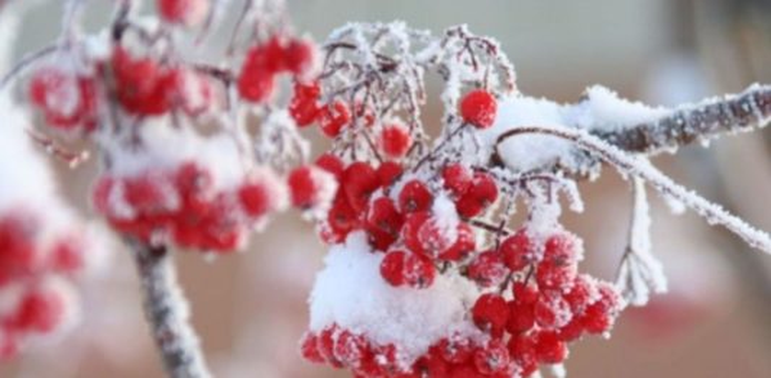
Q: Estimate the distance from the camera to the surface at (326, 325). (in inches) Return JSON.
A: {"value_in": 20.2}
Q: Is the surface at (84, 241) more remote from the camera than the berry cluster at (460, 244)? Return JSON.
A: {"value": true}
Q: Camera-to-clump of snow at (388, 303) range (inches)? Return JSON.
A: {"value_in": 20.2}
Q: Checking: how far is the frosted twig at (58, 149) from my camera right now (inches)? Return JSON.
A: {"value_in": 19.9}
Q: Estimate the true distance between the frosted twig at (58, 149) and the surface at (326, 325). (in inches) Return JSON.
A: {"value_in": 3.1}
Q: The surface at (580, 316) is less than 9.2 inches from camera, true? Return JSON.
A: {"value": false}
